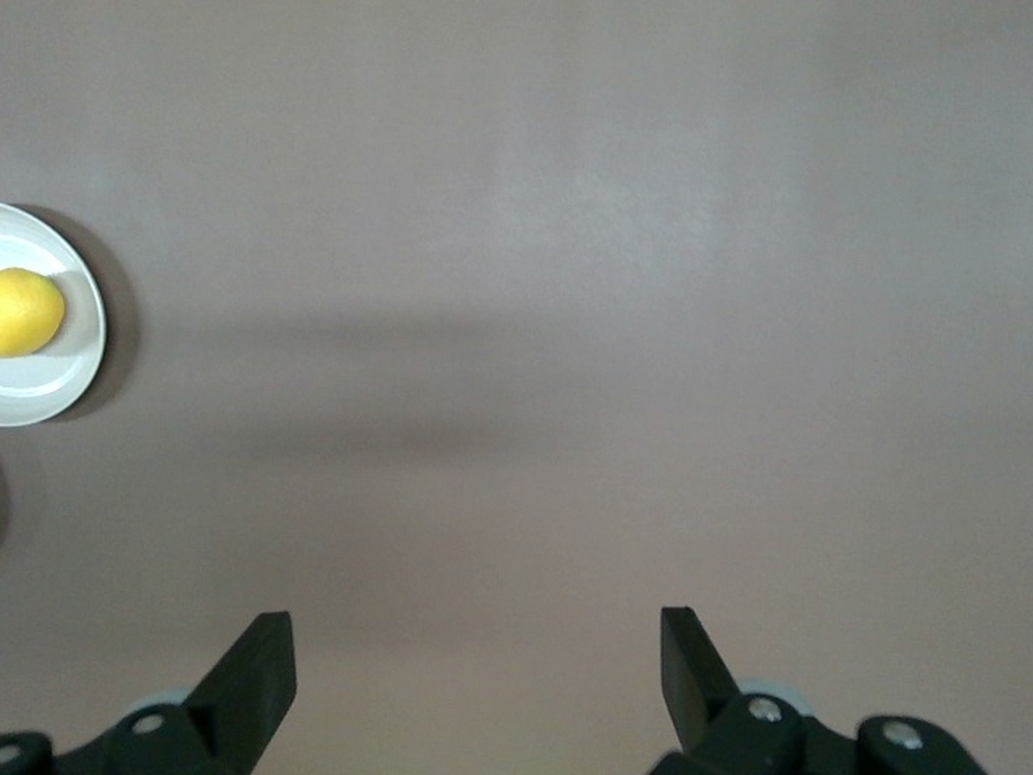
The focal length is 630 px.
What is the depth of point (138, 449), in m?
0.599
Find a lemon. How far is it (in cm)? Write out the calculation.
Position in the image: (29, 314)
Opposite edges: (33, 272), (33, 352)
Apparent size = 352 - 272 = 80 px
Physical size ≈ 7.0 cm
Distance from the camera = focal length × physical size / apparent size = 630 × 7.0 / 80 = 55.1 cm
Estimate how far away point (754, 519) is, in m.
0.610
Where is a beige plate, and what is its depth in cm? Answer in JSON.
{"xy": [68, 377], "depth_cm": 57.5}
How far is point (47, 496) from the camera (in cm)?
60.8
